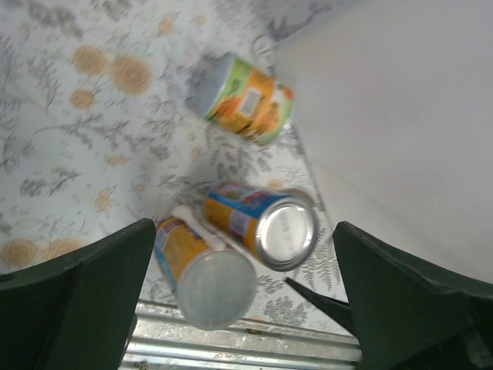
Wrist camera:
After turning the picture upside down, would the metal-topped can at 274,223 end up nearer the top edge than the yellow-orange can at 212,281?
no
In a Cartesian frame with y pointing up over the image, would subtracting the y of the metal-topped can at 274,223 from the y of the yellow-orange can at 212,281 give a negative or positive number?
negative
